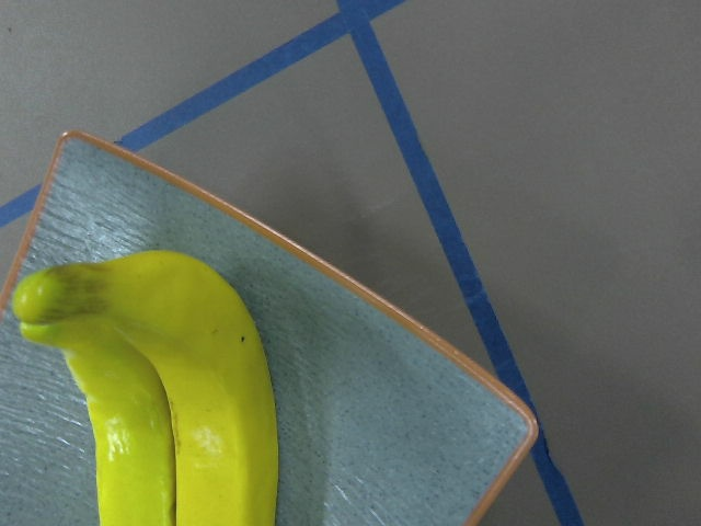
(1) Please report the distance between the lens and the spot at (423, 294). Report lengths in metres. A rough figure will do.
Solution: ~0.24 m
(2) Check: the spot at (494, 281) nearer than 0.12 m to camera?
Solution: no
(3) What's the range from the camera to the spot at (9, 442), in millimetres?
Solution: ~235 mm
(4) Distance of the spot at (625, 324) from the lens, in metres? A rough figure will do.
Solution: ~0.22 m
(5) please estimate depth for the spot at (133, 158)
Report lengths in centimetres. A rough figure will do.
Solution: ~19 cm
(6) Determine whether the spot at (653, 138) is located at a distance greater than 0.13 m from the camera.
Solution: yes
